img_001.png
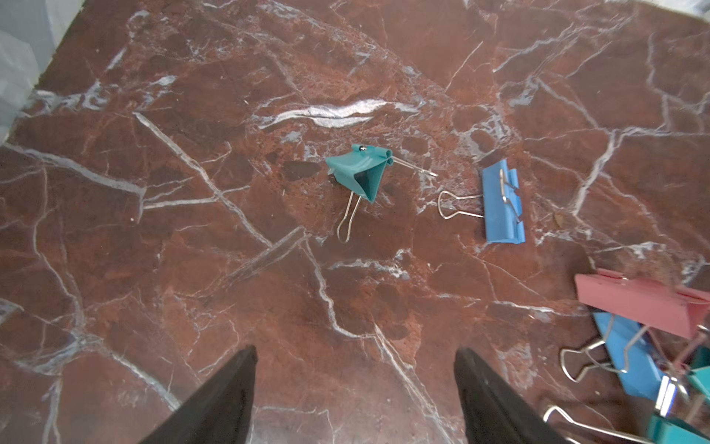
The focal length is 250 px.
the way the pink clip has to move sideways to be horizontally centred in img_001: left.
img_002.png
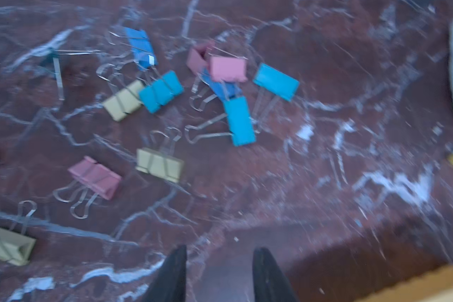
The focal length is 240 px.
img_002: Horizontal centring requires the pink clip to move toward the right.
